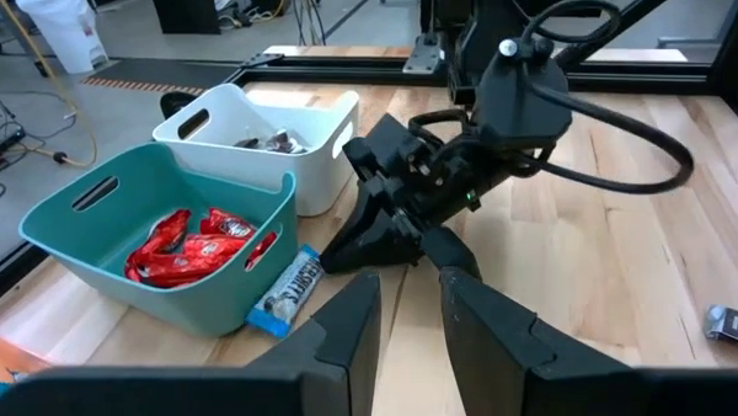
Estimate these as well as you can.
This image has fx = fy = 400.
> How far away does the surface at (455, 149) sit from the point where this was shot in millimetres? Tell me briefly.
I'd estimate 301 millimetres.
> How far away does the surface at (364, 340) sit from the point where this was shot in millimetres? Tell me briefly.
I'd estimate 72 millimetres.
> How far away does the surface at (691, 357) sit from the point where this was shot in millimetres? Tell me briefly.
I'd estimate 266 millimetres.
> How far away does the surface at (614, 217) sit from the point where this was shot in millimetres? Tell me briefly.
I'd estimate 375 millimetres.
